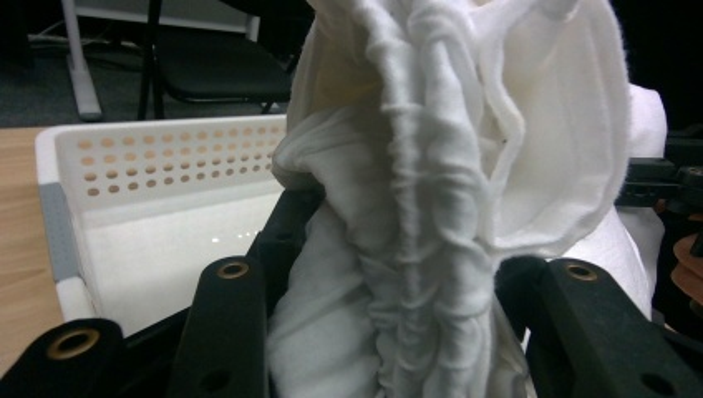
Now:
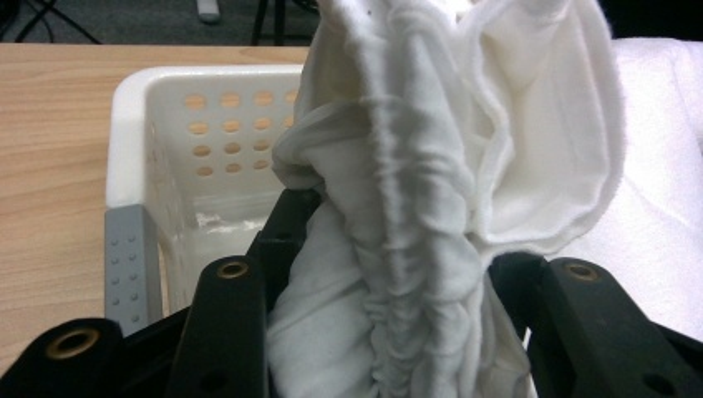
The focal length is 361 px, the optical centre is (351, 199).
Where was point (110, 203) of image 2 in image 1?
[40, 182]
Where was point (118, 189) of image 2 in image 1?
[44, 177]
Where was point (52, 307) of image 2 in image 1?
out of view
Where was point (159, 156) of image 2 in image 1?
[63, 174]
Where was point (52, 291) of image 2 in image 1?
out of view
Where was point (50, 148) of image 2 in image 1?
out of view
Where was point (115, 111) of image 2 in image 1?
[37, 146]
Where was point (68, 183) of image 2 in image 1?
out of view
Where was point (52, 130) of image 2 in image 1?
out of view
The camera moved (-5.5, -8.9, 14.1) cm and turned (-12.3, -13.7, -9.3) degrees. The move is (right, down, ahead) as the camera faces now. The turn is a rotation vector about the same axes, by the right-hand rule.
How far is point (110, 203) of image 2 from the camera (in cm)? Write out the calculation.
In image 1: (40, 182)
Lens distortion: small
With the camera's turn undone = (40, 182) rotated by (12.3, 13.7, 9.3) degrees = (169, 72)
Shift in y = 72 - 203 = -131 px
Pixels from centre = 72 - 199 = -127 px
Depth = (focal length * move down - pixels from centre * move ahead) / shift = (361 * (-8.9) - (-127) * 14.1) / (-131) = (-3212.9 - (-1790.7)) / (-131) = -1422.2 / (-131) = 10.9 cm
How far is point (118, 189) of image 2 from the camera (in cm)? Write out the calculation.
In image 1: (44, 177)
Lens distortion: small
With the camera's turn undone = (44, 177) rotated by (12.3, 13.7, 9.3) degrees = (172, 68)
Shift in y = 68 - 189 = -121 px
Pixels from centre = 68 - 199 = -131 px
Depth = (focal length * move down - pixels from centre * move ahead) / shift = (361 * (-8.9) - (-131) * 14.1) / (-121) = (-3212.9 - (-1847.1)) / (-121) = -1365.8 / (-121) = 11.3 cm
